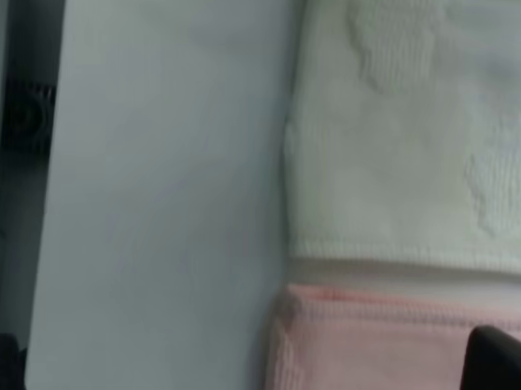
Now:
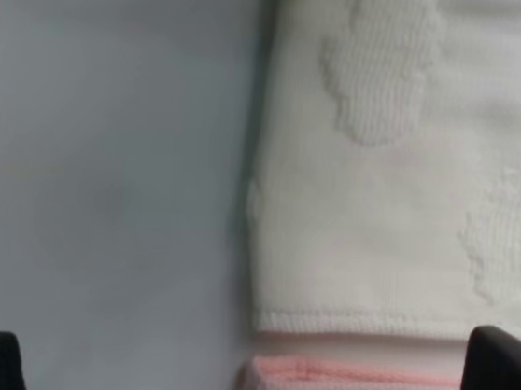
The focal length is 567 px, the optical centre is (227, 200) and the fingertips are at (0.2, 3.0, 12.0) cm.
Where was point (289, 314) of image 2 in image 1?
[321, 242]
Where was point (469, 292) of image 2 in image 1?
[473, 226]
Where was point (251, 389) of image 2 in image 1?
[288, 309]
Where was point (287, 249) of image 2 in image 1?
[319, 184]
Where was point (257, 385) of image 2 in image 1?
[293, 304]
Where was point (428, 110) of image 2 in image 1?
[436, 64]
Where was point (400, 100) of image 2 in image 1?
[413, 54]
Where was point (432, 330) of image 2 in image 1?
[442, 259]
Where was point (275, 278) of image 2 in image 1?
[309, 210]
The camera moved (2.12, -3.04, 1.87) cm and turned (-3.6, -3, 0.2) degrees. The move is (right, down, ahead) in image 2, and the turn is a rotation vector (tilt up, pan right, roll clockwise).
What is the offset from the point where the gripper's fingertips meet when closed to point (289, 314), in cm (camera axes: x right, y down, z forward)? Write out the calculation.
Same point in image 1: (321, 242)
Lens distortion: small
Without the rotation = (321, 242) rotated by (3.6, 3, -0.2) degrees = (352, 206)
Parallax in y = 206 - 314 = -108 px
Pixels from centre = 206 - 200 = 6 px
Depth = (focal length * move down - pixels from centre * move ahead) / parallax = (567 * (-3.04) - 6 * 1.87) / (-108) = (-1723.68 - 11.22) / (-108) = -1734.9 / (-108) = 16.1 cm
Right of the camera = (x - centre x) * depth / focal length = (289 - 227) * 16.1 / 567 = 1.8 cm
Down from the camera = (y - centre y) * depth / focal length = (314 - 200) * 16.1 / 567 = 3.2 cm
From the fingertips = (right, down, depth) - fingertips = (1.8, 3.2, 16.1) - (0.2, 3.0, 12.0) = (1.6, 0.2, 4.1) cm
Would the fingertips close on that exact spot? no
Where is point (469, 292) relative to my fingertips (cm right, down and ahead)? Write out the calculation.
Same point in image 1: (473, 226)
Lens distortion: small
Without the rotation = (473, 226) rotated by (3.6, 3, -0.2) degrees = (509, 190)
Parallax in y = 190 - 292 = -102 px
Pixels from centre = 190 - 200 = -10 px
Depth = (focal length * move down - pixels from centre * move ahead) / parallax = (567 * (-3.04) - (-10) * 1.87) / (-102) = (-1723.68 - (-18.7)) / (-102) = -1704.98 / (-102) = 16.7 cm
Right of the camera = (x - centre x) * depth / focal length = (469 - 227) * 16.7 / 567 = 7.1 cm
Down from the camera = (y - centre y) * depth / focal length = (292 - 200) * 16.7 / 567 = 2.7 cm
From the fingertips = (right, down, depth) - fingertips = (7.1, 2.7, 16.7) - (0.2, 3.0, 12.0) = (6.9, -0.3, 4.7) cm
Would the fingertips close on that exact spot? no
